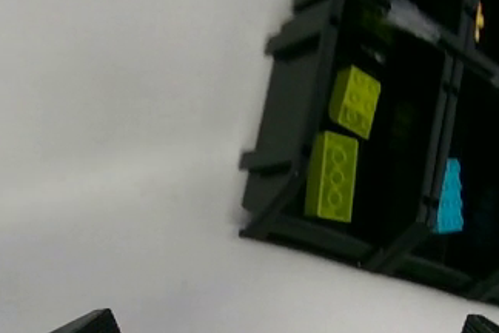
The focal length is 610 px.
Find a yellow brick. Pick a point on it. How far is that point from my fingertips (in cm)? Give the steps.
Where the fingertips would meet: at (286, 322), depth ≈ 14.9 cm
Yellow brick: at (354, 96), depth ≈ 47.5 cm
Forward = object depth − fingertip depth = 47.5 − 14.9 = 32.6 cm
Right of the fingertips ≈ 4.1 cm
Down from the fingertips ≈ -13.9 cm
Straight-line distance = √(forward² + right² + down²) = √(32.6² + 4.1² + (-13.9)²) = 35.7 cm
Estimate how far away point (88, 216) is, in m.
0.38
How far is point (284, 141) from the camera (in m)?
0.40
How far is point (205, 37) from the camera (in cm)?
42.1
